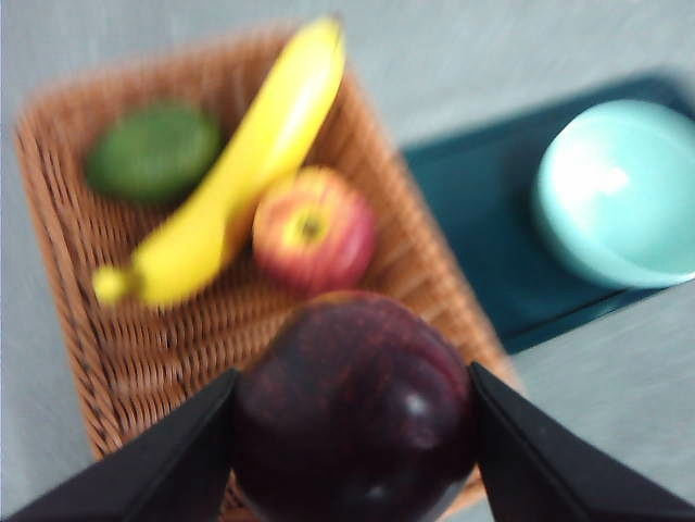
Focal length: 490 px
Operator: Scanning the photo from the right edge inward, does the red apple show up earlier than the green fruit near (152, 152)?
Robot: Yes.
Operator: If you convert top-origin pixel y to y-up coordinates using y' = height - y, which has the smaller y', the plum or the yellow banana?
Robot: The plum.
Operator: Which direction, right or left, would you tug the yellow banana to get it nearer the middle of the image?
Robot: Right.
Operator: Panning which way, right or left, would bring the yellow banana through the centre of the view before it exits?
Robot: Left.
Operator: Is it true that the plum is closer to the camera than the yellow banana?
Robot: Yes.
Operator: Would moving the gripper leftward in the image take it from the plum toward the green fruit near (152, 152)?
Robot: Yes.
